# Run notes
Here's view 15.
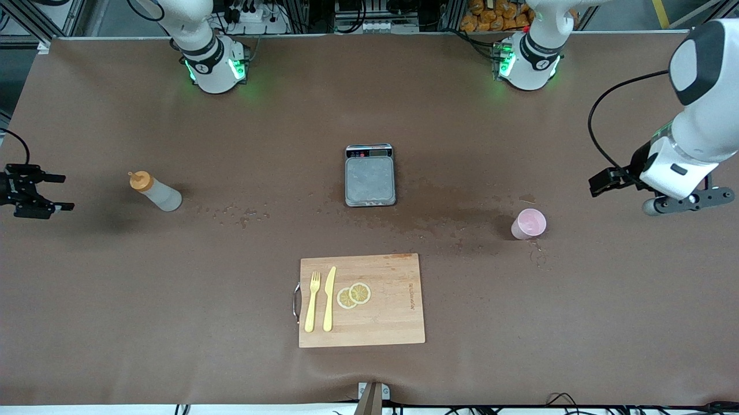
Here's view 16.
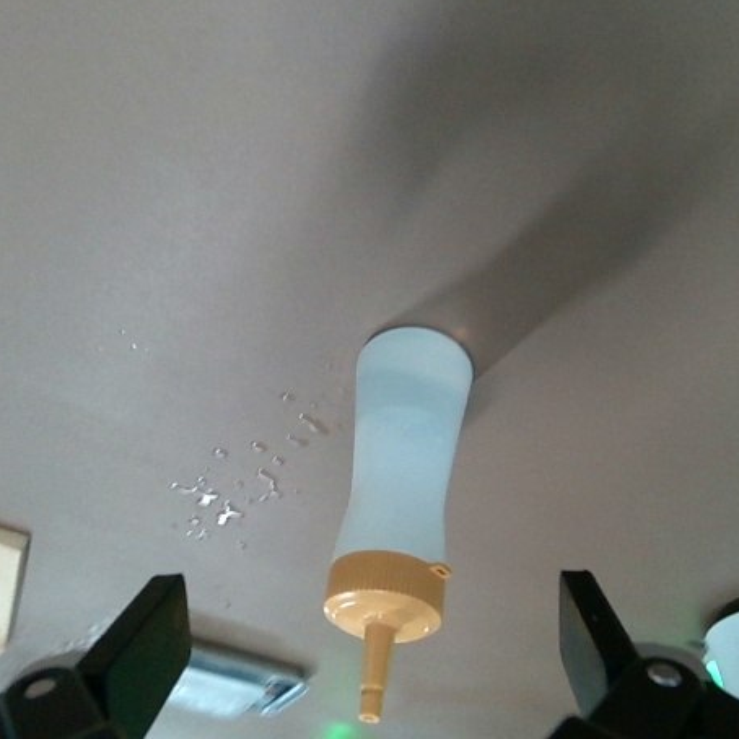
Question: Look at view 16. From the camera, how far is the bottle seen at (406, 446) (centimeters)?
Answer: The depth is 32.1 centimetres.

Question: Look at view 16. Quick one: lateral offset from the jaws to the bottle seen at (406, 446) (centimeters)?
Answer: Around 0.7 centimetres to the right.

